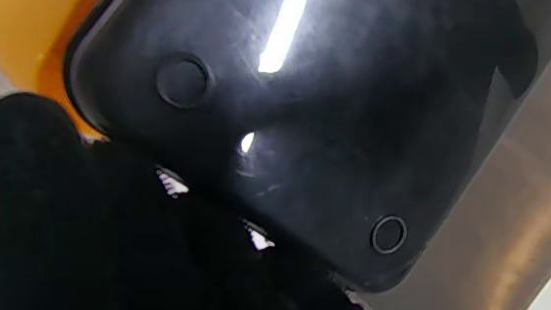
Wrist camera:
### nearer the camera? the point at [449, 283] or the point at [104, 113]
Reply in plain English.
Checking the point at [449, 283] against the point at [104, 113], the one with less depth is the point at [104, 113].

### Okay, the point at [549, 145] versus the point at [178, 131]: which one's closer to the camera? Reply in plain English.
Of the two, the point at [549, 145] and the point at [178, 131], the one nearest the camera is the point at [178, 131].

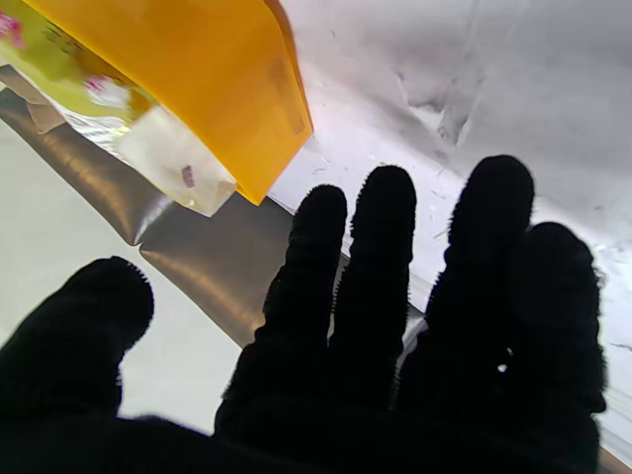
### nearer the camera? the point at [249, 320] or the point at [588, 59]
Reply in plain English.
Checking the point at [249, 320] against the point at [588, 59], the one with less depth is the point at [588, 59].

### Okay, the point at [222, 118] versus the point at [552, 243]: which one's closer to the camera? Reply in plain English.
Of the two, the point at [222, 118] and the point at [552, 243], the one nearest the camera is the point at [552, 243].

